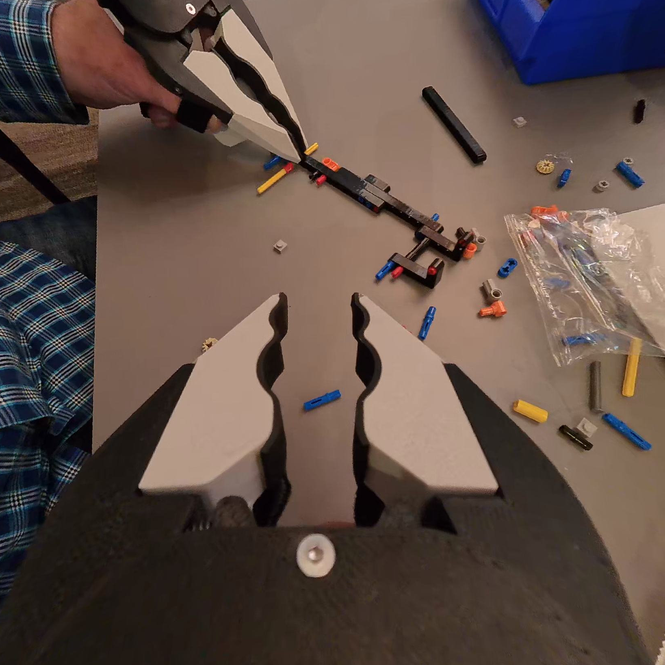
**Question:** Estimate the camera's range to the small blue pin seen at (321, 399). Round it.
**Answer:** about 20 centimetres

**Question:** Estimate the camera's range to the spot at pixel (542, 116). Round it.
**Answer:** about 30 centimetres

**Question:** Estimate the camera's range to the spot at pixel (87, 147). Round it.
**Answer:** about 135 centimetres

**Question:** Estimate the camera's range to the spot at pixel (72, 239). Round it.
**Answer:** about 30 centimetres

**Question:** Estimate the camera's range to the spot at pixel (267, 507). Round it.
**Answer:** about 18 centimetres

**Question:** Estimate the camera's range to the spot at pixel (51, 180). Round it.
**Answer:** about 128 centimetres

